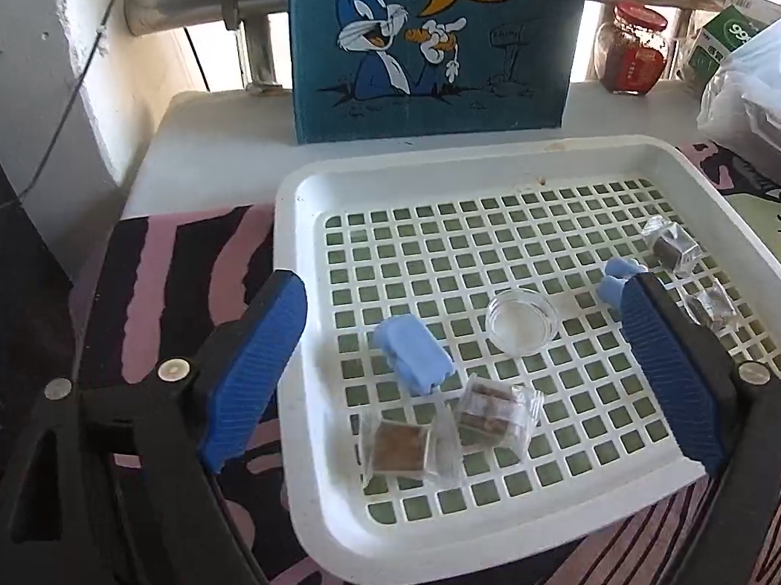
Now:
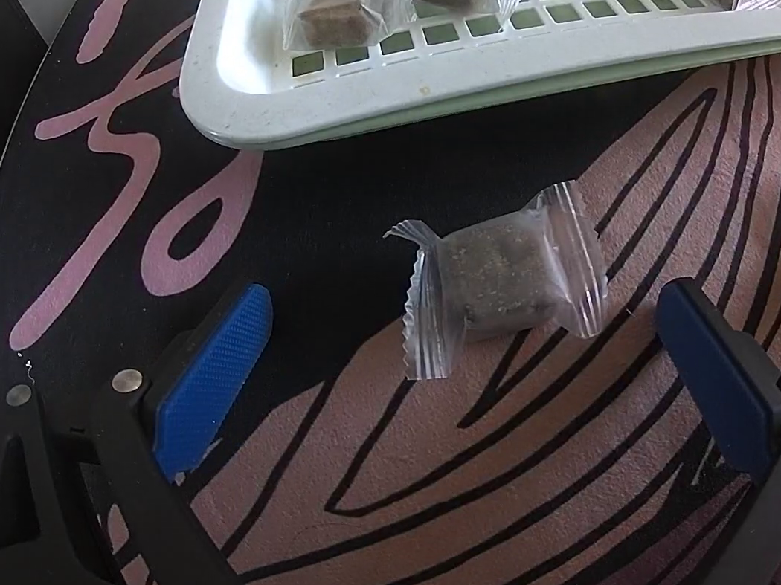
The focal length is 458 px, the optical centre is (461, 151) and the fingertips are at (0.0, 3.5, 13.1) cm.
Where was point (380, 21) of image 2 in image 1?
[437, 476]
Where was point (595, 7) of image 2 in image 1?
[591, 427]
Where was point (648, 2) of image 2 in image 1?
[633, 411]
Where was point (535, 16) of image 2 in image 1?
[546, 443]
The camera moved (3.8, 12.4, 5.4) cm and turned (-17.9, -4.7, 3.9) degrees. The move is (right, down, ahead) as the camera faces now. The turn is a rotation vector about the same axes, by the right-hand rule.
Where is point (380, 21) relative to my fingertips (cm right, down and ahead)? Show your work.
Match in image 1: (437, 476)
Lens distortion: too large to triangulate
Depth ~ 14.0 cm
Right of the camera ~ -2.6 cm
Down from the camera ~ -4.2 cm
Offset = (right, down, depth) - fingertips = (-2.6, -4.2, 14.0) - (0.0, 3.5, 13.1) = (-2.6, -7.7, 0.9) cm
If I closed now, would that point be between the fingertips? no
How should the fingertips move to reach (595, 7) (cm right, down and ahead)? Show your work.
Match in image 1: (591, 427)
Lens distortion: too large to triangulate
Depth ~ 16.8 cm
Right of the camera ~ 5.3 cm
Down from the camera ~ -5.7 cm
Offset = (right, down, depth) - fingertips = (5.3, -5.7, 16.8) - (0.0, 3.5, 13.1) = (5.3, -9.2, 3.7) cm
If I closed now, would that point be between the fingertips? no
